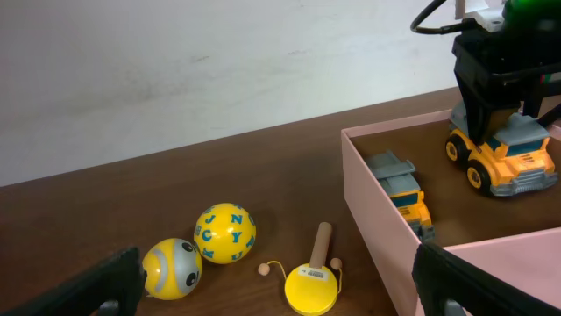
Input: How far off are the gripper fingertips from the wooden handle? Tell me briefly.
Output: It's 22.8 cm.
Input: Which way should I jog the tool to line it up with the ball near (224, 228), left or right? Tell me briefly.
Output: Pretty sure it's left.
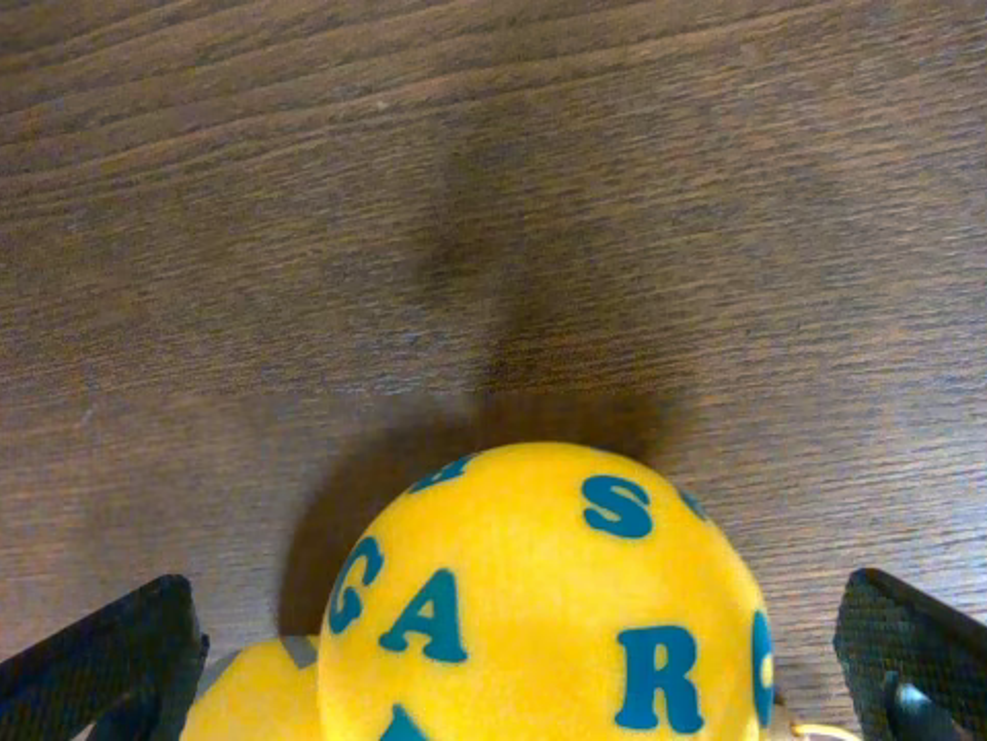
Input: How far off are the gripper fingertips from the face ball? Tell me briefly.
Output: It's 1.9 cm.
